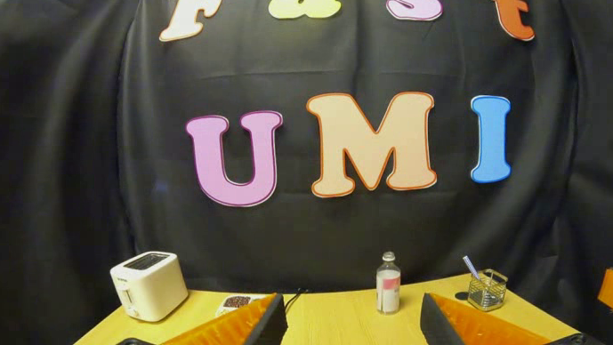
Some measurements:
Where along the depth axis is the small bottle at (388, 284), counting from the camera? 592 millimetres
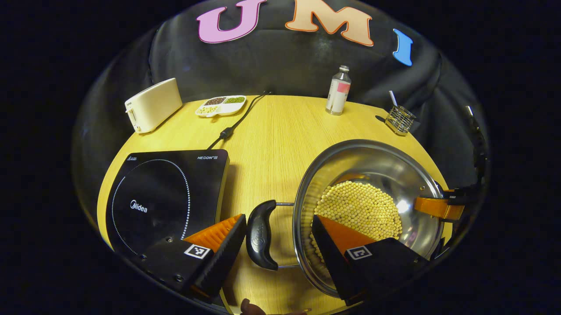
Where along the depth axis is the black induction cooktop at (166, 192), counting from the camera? 134 millimetres
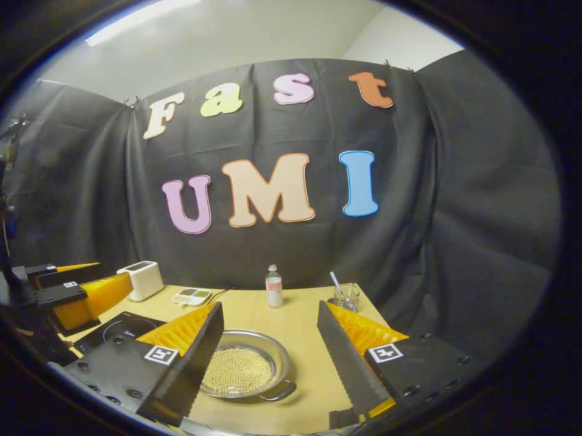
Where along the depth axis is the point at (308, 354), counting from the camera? 409 millimetres
